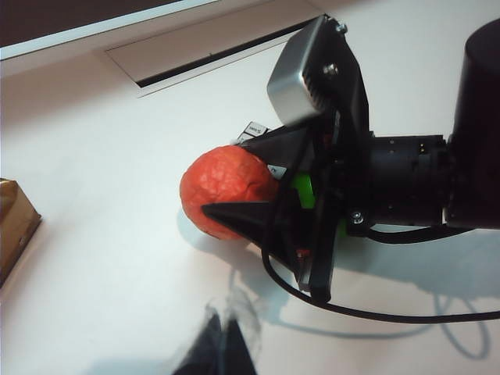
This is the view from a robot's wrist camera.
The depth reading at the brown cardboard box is 283 mm.
